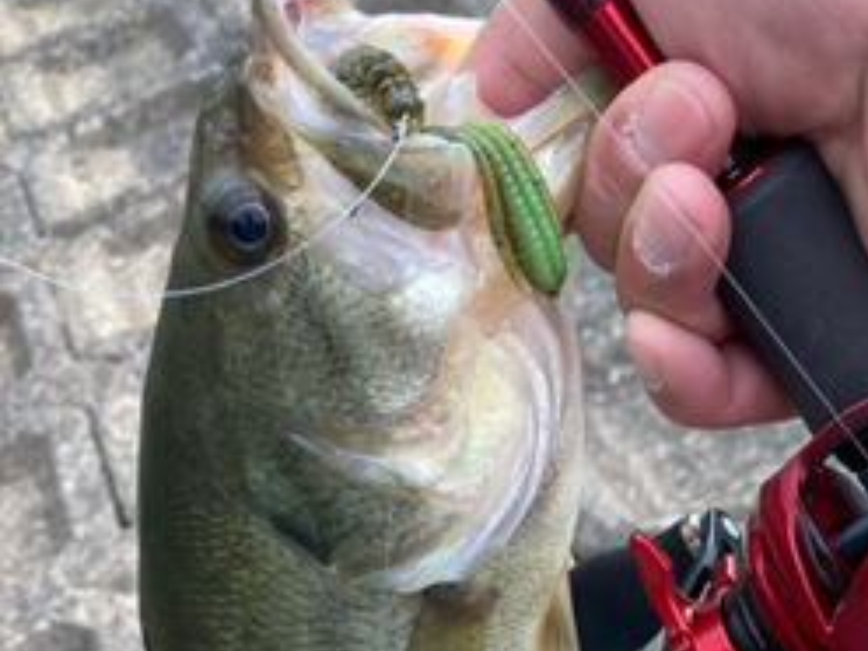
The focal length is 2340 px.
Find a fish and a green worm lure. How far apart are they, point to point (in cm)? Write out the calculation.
Fish: pixel (358, 533), depth ≈ 39.5 cm
Green worm lure: pixel (491, 159), depth ≈ 37.7 cm
Offset across the image ≈ 6.4 cm
Depth offset = 39.5 - 37.7 = 1.8 cm
Total distance = √(offset across the image² + depth offset²) = √(6.4² + 1.8²) = 6.6 cm
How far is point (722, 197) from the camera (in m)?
0.398
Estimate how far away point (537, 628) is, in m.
0.418
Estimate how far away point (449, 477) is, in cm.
39.3
